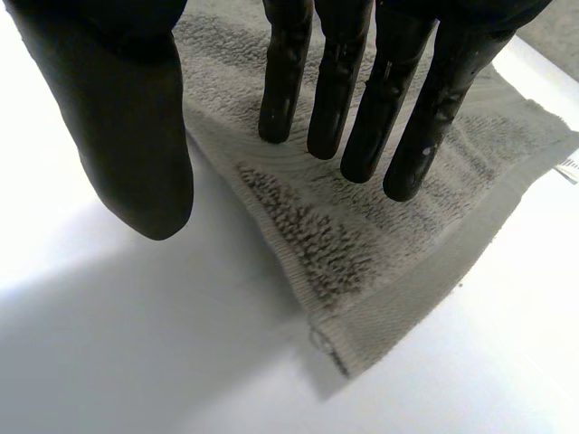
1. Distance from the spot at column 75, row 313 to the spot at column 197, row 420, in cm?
Approximately 6.6 centimetres.
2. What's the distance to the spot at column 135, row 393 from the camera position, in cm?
About 13.8 centimetres.
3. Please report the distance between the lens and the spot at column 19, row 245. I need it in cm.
Around 15.0 centimetres.
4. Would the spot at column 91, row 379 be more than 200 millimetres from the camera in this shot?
no
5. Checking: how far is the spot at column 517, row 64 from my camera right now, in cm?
It's 52.6 centimetres away.
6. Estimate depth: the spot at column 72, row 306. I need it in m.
Roughly 0.145 metres.
